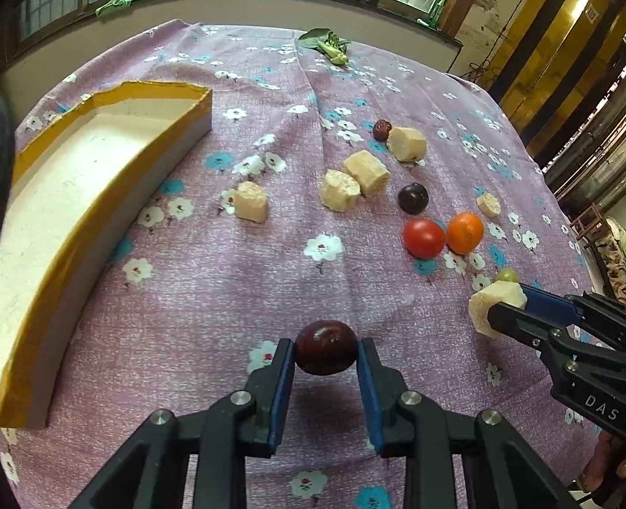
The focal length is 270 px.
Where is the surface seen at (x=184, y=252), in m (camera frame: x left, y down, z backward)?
(0.082, -0.002, -0.158)

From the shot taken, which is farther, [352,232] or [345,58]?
[345,58]

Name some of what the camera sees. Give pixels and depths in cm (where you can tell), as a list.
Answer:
- dark red plum (326,348): 10.6 cm
- yellow-rimmed box (64,202)
- small dark red fruit (382,128): 26.4 cm

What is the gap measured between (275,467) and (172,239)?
0.487ft

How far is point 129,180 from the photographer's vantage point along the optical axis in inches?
5.34

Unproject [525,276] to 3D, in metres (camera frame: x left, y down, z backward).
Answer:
(-0.223, 0.019, -0.220)

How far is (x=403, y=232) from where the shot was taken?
192mm

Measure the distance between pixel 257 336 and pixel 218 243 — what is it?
0.213 ft

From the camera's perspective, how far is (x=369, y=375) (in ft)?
0.289

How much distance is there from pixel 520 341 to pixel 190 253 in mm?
206

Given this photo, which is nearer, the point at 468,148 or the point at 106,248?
the point at 106,248

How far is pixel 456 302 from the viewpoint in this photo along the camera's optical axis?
0.182 metres

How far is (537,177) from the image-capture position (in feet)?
1.187

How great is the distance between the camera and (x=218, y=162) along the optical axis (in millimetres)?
206

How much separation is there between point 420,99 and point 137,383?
53.1 centimetres

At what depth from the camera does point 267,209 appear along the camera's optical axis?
0.180m

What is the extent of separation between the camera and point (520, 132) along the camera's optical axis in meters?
1.046

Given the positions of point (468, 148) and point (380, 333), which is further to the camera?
point (468, 148)
